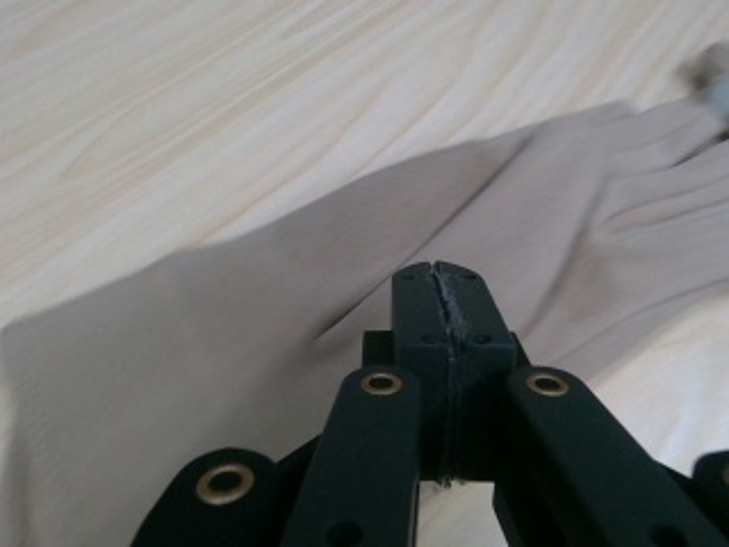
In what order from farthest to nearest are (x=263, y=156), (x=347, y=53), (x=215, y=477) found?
(x=347, y=53) > (x=263, y=156) > (x=215, y=477)

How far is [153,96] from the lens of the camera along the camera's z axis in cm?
18.8

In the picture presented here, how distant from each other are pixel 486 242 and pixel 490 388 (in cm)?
8.7

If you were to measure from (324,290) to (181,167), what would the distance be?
0.069m

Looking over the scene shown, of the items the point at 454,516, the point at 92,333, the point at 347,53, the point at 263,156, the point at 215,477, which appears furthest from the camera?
the point at 347,53

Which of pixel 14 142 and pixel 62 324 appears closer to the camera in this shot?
pixel 62 324

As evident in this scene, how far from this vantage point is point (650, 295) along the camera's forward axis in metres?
0.151

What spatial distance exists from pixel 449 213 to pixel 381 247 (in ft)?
0.089

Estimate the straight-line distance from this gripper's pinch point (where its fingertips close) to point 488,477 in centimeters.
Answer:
4.2

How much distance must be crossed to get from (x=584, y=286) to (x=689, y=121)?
0.093 metres

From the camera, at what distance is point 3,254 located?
6.16 inches

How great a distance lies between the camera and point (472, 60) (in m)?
0.201

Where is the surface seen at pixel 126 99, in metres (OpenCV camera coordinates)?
(-0.088, -0.065, 0.187)

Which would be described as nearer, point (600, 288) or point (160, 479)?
point (160, 479)

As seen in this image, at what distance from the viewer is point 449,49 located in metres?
0.204

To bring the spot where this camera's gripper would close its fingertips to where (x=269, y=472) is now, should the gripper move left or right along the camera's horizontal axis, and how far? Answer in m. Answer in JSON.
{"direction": "left", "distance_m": 0.027}

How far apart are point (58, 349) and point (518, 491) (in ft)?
0.426

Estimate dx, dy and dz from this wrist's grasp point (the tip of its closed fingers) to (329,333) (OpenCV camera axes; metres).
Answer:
(-0.025, 0.010, 0.030)

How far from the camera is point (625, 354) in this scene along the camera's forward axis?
142mm

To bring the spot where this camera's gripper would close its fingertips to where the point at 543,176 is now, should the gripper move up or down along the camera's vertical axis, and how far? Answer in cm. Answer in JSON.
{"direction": "up", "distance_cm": 4.1}

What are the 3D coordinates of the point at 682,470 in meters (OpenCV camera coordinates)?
(0.085, 0.053, 0.127)

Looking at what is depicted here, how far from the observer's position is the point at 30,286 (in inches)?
5.95

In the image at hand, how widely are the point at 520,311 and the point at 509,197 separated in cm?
4.2

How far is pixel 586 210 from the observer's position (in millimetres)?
163

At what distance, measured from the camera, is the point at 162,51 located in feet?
0.656

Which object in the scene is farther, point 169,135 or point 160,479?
point 169,135

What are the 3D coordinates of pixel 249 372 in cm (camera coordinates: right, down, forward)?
(-3.2, 2.7, 13.9)
